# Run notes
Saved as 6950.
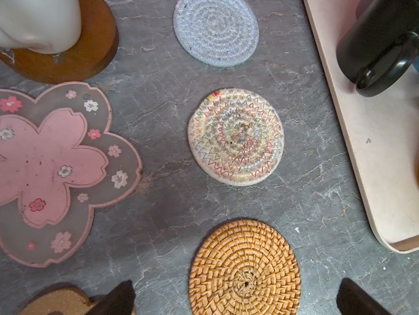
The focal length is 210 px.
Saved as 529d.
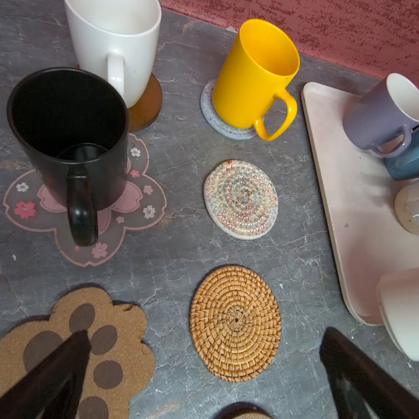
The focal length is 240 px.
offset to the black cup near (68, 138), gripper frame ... left by 13.9 centimeters / up by 3.7 centimeters / forward by 19.1 centimeters
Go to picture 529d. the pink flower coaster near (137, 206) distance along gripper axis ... 17.8 centimeters
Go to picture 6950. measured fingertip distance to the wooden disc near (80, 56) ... 24.0 centimeters
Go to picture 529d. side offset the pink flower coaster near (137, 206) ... left by 7.4 centimeters
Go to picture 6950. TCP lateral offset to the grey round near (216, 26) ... left by 2.0 centimeters
